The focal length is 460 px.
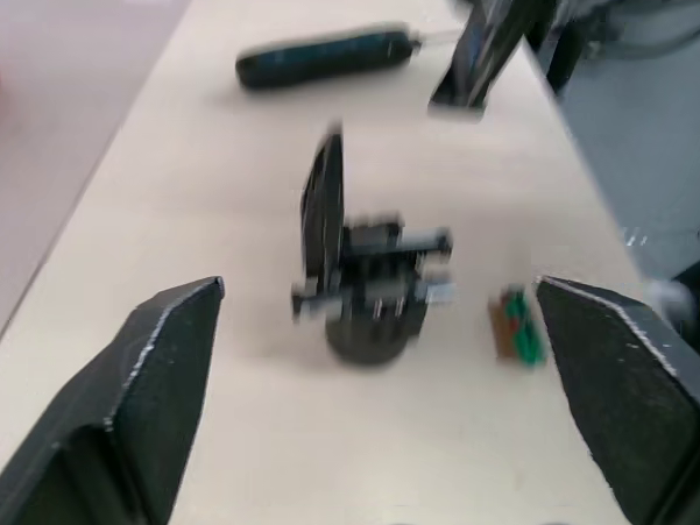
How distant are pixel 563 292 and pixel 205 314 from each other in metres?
0.070

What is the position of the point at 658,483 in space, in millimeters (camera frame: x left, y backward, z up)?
(-44, -65, -32)

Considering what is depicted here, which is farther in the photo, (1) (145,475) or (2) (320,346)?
(2) (320,346)

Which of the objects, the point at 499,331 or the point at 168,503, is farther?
the point at 499,331

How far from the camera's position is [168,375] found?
0.071 meters

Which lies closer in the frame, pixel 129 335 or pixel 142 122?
pixel 129 335

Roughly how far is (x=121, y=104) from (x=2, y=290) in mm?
211

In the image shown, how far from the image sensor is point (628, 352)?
0.071 m

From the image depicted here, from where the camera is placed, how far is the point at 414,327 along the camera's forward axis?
0.781 feet

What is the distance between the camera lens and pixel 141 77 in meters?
0.443

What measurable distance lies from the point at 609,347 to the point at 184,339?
0.233ft

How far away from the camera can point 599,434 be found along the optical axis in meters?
0.079

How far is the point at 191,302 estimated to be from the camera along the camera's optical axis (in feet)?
0.267

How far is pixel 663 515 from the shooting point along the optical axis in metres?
0.065

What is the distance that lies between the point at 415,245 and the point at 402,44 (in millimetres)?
290

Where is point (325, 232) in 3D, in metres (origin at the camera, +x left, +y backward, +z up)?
(0.010, -0.192, 0.013)

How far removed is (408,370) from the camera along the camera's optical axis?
0.836ft
